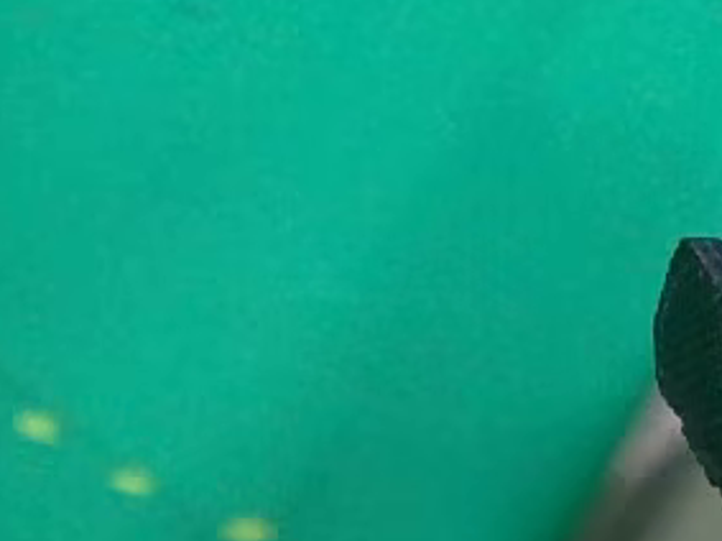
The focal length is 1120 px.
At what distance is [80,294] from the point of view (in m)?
0.492

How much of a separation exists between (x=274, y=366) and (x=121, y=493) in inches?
3.29

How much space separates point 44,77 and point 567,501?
1.015ft

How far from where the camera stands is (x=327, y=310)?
479 millimetres

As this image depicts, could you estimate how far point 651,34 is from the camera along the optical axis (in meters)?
0.494

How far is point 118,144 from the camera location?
1.699 feet

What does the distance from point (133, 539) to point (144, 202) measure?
0.492 ft

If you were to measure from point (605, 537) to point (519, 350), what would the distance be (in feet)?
0.256

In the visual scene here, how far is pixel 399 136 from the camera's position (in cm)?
49.8

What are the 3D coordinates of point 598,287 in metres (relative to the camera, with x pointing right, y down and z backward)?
(0.095, 0.006, -0.467)

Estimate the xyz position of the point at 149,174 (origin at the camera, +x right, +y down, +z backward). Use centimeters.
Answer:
(-10.0, -4.5, -51.2)

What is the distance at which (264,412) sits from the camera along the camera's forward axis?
470 mm

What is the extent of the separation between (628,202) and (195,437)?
206mm

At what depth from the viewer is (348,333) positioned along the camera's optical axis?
475 millimetres

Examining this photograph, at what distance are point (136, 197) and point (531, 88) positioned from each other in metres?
0.185

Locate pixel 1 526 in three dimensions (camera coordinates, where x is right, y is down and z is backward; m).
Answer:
(-0.154, 0.109, -0.466)

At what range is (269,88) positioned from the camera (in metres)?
0.512

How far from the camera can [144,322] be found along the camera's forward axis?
1.597ft
